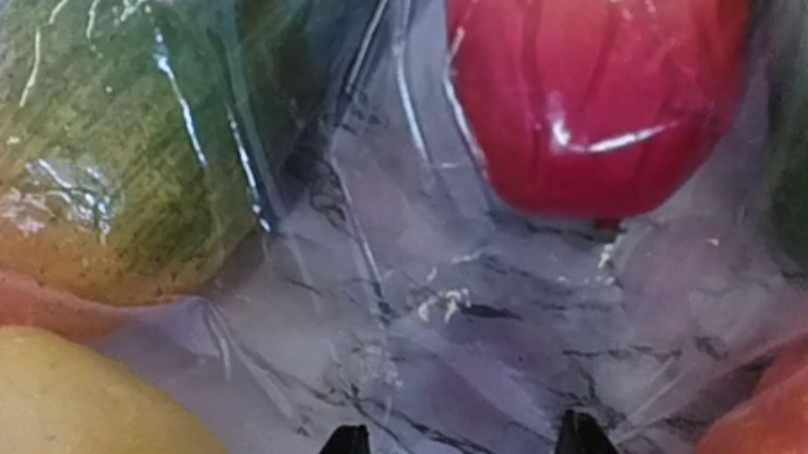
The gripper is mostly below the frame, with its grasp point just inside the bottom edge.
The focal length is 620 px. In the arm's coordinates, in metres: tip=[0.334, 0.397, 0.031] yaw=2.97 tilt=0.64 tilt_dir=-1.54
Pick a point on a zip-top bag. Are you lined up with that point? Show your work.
Zip-top bag: at (426, 304)
Where the gripper would land if it went straight down: (476, 414)
Gap right in the picture: about -0.010 m
Gap up in the picture: about 0.023 m
Picture right, in the arm's axes = (cos(yaw), sin(yaw)) = (cos(2.97), sin(2.97)) = (-0.985, 0.171)
Picture up, in the arm's axes = (-sin(yaw), cos(yaw)) = (-0.171, -0.985)
Move = gap right * picture right + gap up * picture up = -0.010 * (-0.985, 0.171) + 0.023 * (-0.171, -0.985) = (0.006, -0.024) m
New position = tip + move = (0.334, 0.397) + (0.006, -0.024) = (0.340, 0.373) m
Distance to move = sqrt(0.006^2 + (-0.024)^2) = 0.025 m
Lined up (within 0.02 m)? 0.025 >= 0.02, so no
